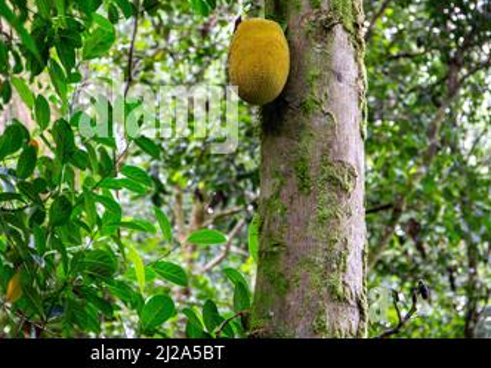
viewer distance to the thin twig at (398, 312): 4.46 m
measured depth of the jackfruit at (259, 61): 4.22 m
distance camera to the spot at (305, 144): 4.25 m
